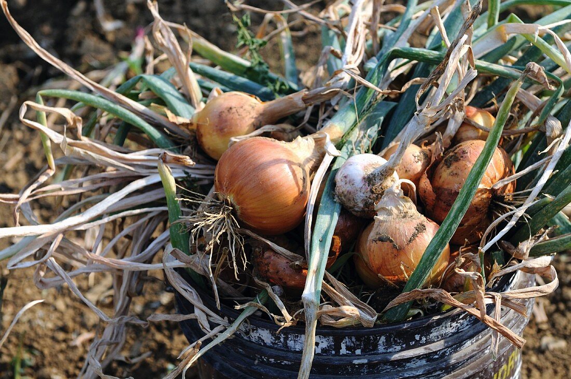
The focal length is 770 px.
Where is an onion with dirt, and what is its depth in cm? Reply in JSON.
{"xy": [395, 242], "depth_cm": 62.4}
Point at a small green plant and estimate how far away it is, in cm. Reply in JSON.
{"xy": [256, 56], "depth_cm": 82.5}
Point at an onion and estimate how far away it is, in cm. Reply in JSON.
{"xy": [269, 180], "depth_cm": 63.5}
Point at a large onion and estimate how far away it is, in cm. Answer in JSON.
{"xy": [239, 118], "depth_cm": 71.7}
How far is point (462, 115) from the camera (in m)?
0.695
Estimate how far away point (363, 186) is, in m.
0.644
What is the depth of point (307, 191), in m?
0.659
